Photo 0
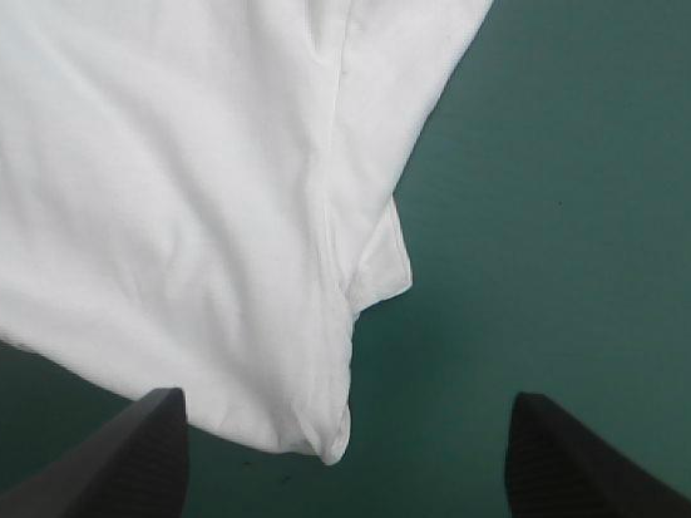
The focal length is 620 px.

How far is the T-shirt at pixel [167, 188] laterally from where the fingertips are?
7.8cm to the left
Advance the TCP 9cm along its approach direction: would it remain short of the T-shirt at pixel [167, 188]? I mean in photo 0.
yep
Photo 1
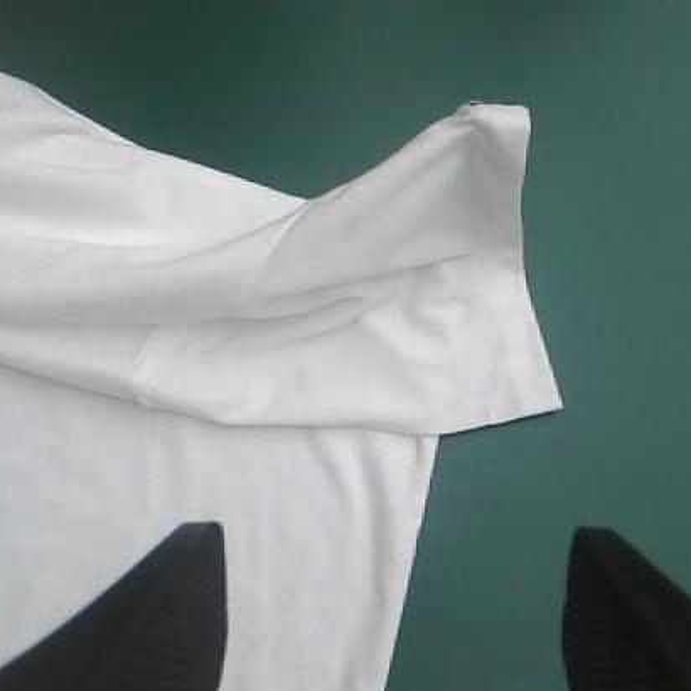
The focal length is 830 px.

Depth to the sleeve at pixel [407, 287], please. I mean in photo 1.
40.4cm
